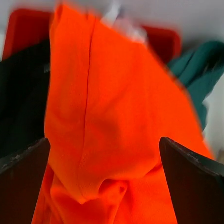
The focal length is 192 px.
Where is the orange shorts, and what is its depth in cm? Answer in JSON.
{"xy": [109, 136], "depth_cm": 19.4}
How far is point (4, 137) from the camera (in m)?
0.27
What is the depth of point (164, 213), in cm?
20.8
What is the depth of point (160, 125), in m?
0.21
